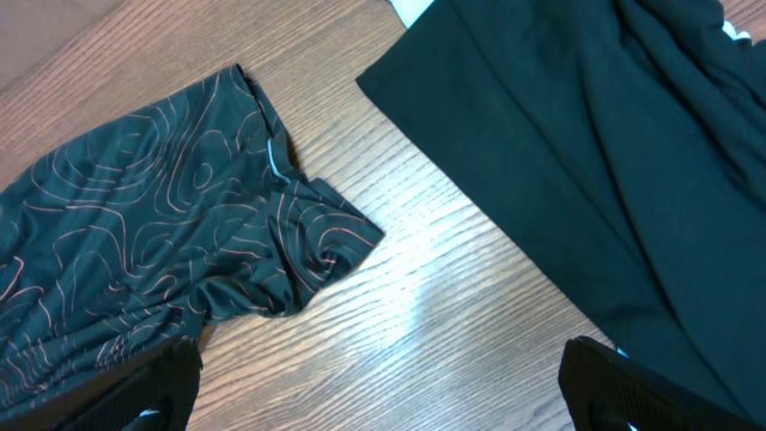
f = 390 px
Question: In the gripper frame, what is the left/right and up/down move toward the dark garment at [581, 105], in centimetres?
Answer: You'd move 14.9 centimetres to the right and 2.5 centimetres up.

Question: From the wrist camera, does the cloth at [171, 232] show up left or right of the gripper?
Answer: Easy: left.

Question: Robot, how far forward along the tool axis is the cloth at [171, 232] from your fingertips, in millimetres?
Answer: The cloth at [171, 232]: 257 millimetres.

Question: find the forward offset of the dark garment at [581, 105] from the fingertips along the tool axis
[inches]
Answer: 8.9 inches in the pointing direction.

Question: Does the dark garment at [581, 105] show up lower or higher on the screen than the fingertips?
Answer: In the shot, the dark garment at [581, 105] appears higher than the fingertips.

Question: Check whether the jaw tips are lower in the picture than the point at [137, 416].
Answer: No.

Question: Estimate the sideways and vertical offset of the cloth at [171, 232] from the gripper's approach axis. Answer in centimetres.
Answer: The in-plane displacement from the gripper axis to the cloth at [171, 232] amounts to 20.2 centimetres to the left and 9.9 centimetres down.

